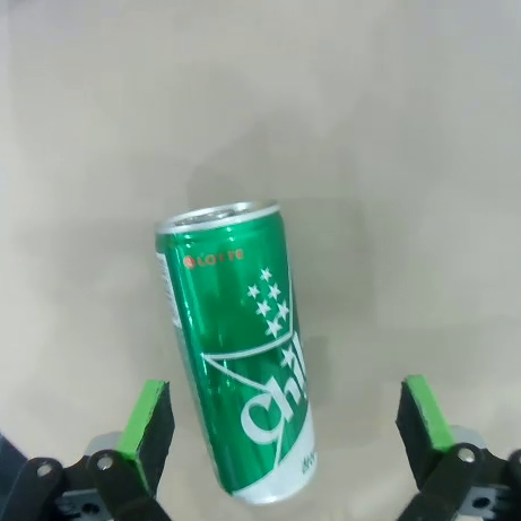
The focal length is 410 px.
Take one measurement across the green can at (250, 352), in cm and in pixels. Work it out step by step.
True size ≈ 4.7 cm
Endpoints: (186, 365), (300, 343)
Size in the image = √((300 - 186)² + (365 - 343)²) = 116 px
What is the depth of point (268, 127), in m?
0.170
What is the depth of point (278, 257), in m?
0.152
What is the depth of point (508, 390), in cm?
20.2
